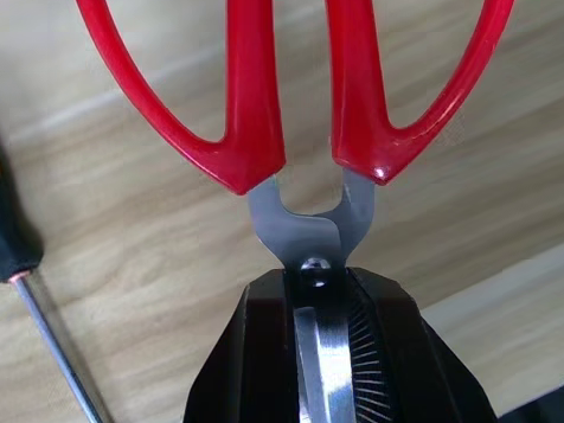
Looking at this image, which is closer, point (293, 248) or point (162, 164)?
point (293, 248)

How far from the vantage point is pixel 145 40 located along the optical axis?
22.4 cm

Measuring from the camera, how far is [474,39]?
0.307 feet

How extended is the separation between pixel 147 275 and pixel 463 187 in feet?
0.487

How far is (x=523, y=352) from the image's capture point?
0.206 meters

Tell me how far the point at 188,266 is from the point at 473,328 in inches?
5.13

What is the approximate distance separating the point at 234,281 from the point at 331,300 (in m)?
0.117

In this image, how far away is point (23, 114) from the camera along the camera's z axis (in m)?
0.217

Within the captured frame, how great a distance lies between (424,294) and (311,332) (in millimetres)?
128

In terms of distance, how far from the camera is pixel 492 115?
22.0 centimetres

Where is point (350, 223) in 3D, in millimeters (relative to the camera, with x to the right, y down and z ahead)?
(14, 2, 96)

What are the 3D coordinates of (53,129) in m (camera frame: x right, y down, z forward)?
(-0.106, -0.038, 0.216)

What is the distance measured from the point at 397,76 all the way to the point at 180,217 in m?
0.119

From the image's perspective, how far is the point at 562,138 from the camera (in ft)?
0.718

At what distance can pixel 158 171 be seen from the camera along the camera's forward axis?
0.702 feet

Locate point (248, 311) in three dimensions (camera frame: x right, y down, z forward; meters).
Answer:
(-0.006, 0.017, 0.077)

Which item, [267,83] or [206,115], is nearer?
[267,83]

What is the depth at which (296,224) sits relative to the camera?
0.094m

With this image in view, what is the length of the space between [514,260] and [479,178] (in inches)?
1.59

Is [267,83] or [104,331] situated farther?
[104,331]

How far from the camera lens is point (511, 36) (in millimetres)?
225
